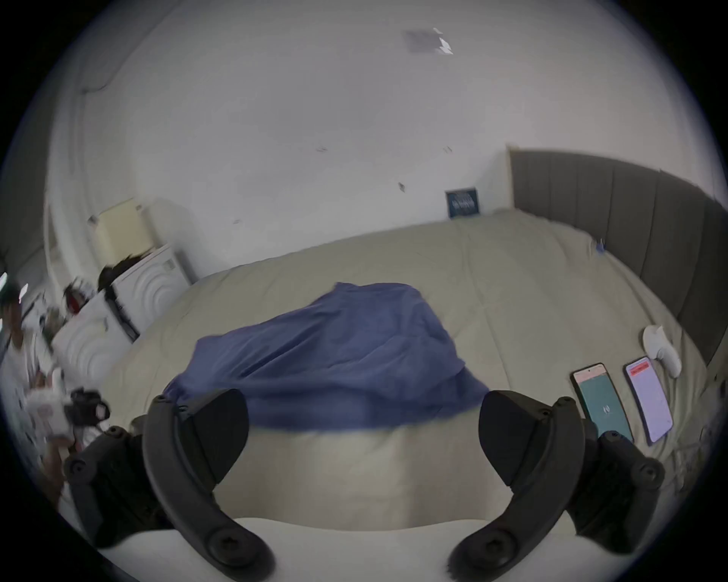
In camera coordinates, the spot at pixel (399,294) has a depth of 46.3 centimetres.
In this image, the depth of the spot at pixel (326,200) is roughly 104.8 centimetres.
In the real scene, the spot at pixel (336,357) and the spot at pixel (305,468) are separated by 19.8 centimetres, point to point.
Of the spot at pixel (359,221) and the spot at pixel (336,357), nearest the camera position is the spot at pixel (336,357).
